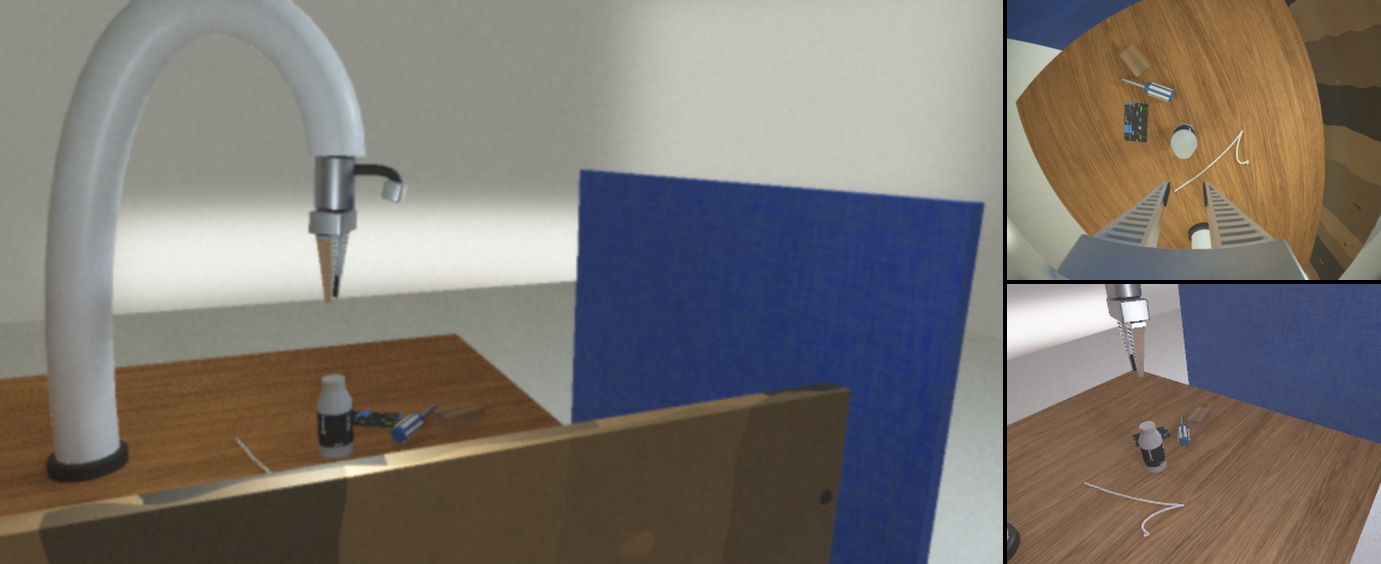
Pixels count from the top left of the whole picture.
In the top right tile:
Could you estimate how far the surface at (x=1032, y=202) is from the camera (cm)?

137.5 centimetres

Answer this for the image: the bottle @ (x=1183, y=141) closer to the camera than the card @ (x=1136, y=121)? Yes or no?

Yes

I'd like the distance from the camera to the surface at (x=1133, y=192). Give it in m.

0.385 metres

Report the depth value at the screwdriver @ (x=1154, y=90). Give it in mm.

295 millimetres

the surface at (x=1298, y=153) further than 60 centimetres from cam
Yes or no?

No

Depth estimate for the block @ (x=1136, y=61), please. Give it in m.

0.279 metres

